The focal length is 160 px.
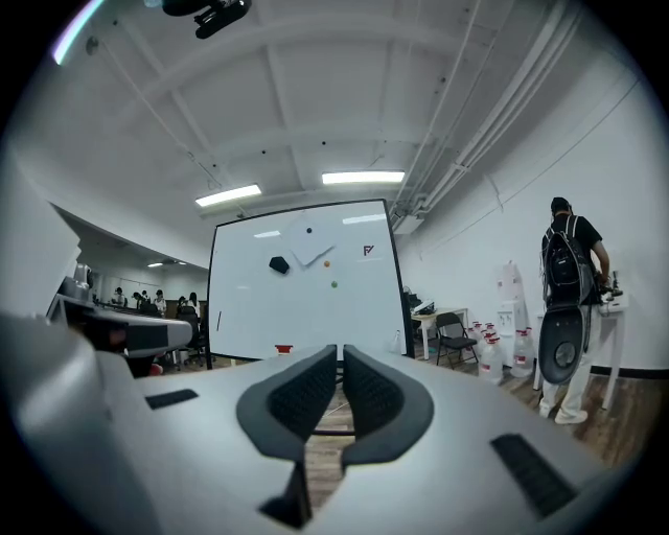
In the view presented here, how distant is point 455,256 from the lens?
2796mm

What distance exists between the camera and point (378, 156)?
2.676 metres

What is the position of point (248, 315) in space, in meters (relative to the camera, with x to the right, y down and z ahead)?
(-0.528, 0.281, 0.835)

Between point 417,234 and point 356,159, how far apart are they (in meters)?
2.677

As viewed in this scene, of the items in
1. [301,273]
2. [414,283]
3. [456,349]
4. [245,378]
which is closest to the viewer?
[245,378]

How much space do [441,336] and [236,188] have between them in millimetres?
3921

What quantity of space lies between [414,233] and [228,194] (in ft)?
15.317

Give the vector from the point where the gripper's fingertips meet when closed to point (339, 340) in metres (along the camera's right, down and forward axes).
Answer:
(0.013, 0.318, 0.655)

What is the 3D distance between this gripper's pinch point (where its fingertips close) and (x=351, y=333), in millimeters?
720

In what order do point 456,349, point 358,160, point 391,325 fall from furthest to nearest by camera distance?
point 358,160
point 456,349
point 391,325

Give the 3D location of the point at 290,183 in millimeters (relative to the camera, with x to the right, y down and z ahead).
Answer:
(-1086, -1903, 3248)

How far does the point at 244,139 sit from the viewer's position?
6.674 feet

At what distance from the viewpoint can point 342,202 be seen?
949 millimetres

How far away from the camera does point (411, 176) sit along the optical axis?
9.811ft

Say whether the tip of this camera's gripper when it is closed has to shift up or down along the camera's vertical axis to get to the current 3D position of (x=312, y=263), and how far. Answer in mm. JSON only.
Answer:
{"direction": "up", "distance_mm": 73}

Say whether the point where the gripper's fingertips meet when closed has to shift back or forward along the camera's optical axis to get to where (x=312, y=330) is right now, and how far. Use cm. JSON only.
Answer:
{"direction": "forward", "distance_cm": 67.8}

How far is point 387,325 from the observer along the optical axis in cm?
75.6

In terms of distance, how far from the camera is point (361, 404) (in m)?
0.083

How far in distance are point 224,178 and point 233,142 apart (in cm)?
99.2

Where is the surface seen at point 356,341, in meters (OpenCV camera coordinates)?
(0.095, 0.374, 0.752)

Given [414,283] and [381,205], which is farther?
[414,283]

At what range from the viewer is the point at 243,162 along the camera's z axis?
2.495 meters

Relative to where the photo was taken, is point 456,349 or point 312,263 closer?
point 312,263

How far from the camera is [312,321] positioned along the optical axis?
2.614ft

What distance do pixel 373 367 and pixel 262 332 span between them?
0.908 metres

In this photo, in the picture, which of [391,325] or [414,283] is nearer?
[391,325]

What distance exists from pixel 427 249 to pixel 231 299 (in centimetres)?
426.7
